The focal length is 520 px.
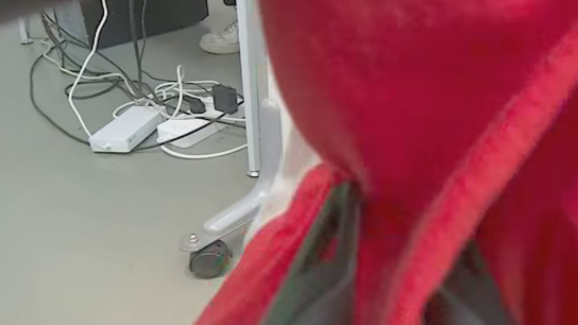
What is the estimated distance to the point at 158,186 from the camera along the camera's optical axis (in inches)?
43.68

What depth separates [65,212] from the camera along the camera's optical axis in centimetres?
104.6

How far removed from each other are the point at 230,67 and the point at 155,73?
0.691ft

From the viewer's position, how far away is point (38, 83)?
5.179 ft

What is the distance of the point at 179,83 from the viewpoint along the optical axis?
1531 millimetres

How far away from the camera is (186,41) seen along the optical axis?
1886 millimetres

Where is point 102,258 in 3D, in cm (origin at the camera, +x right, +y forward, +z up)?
(-29.9, 92.0, -15.8)

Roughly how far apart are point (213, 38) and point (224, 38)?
0.138ft

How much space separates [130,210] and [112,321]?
0.925 feet

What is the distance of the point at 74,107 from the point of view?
1.429 meters

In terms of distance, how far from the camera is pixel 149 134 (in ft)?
4.199

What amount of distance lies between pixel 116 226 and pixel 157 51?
36.39 inches

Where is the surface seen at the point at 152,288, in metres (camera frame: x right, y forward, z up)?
(-0.206, 0.849, -0.194)

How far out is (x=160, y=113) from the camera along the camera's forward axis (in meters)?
1.327

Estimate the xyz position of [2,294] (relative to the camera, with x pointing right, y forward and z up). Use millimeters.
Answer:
(-423, 863, -199)

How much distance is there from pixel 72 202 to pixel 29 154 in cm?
25.4

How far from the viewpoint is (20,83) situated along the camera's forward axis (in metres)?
1.595
